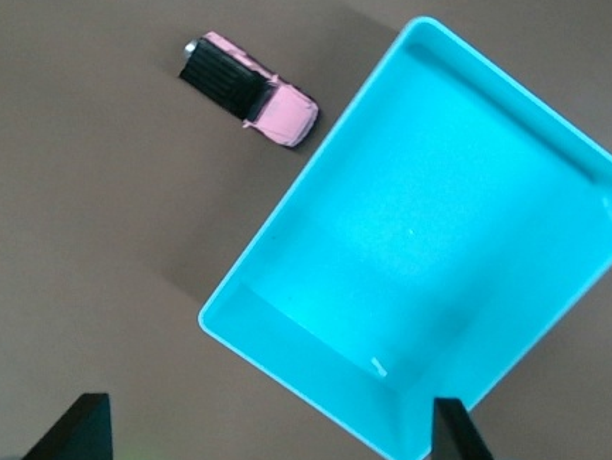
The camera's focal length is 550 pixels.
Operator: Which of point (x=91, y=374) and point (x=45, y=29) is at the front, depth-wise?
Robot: Point (x=45, y=29).
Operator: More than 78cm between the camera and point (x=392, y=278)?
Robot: No.
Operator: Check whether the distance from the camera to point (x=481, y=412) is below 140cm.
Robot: Yes.
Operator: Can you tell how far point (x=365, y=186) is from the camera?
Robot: 53.1cm.
